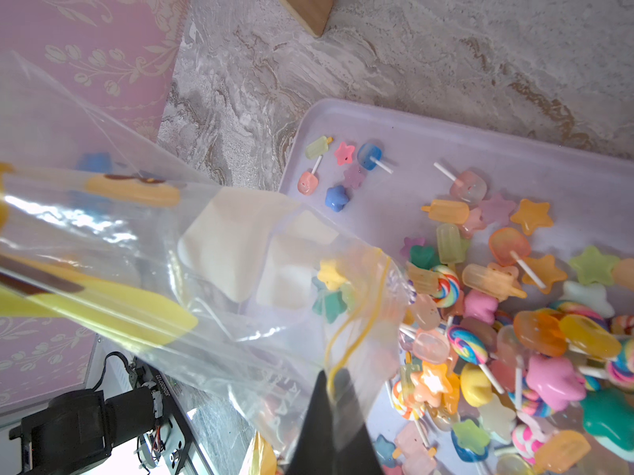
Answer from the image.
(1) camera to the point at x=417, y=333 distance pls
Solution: 18.2 cm
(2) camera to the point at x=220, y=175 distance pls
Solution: 38.7 cm
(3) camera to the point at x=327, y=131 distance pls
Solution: 27.0 cm
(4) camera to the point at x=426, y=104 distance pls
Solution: 21.6 cm
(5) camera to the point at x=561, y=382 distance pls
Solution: 12.7 cm
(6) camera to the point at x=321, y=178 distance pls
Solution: 27.2 cm
